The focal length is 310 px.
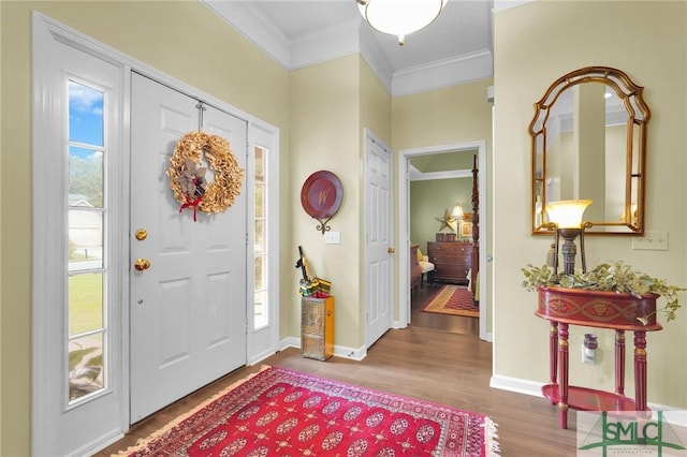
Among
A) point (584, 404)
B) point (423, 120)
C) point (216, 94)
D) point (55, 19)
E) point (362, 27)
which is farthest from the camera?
point (423, 120)

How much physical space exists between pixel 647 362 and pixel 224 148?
3.28 metres

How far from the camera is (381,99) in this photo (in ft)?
11.9

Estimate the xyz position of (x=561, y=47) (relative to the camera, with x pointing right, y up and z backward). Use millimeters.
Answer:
(1555, 1288, -2238)

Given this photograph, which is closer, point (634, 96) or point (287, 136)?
point (634, 96)

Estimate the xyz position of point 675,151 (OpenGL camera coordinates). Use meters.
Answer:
(2.09, 0.48, -1.98)

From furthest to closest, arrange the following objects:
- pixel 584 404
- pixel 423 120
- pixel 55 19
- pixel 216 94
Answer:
1. pixel 423 120
2. pixel 216 94
3. pixel 584 404
4. pixel 55 19

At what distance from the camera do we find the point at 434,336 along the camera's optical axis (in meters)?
3.60

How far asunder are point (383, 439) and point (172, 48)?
282 centimetres

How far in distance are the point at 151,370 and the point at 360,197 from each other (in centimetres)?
209

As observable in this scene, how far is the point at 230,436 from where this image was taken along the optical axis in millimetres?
1822

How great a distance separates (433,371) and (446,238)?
18.0 ft

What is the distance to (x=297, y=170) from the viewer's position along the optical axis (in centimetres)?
327

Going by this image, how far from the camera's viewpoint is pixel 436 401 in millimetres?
2199

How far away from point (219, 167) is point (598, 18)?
9.40ft

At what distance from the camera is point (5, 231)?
4.56 feet

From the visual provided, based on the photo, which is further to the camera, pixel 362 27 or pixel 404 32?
pixel 362 27

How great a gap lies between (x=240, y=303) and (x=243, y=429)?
1.03 metres

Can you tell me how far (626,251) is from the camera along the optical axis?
82.1 inches

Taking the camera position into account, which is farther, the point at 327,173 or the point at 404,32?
the point at 327,173

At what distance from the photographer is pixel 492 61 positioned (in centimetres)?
346

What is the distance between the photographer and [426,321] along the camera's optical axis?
419cm

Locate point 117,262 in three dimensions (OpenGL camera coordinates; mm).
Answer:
(-1312, -196, -1825)
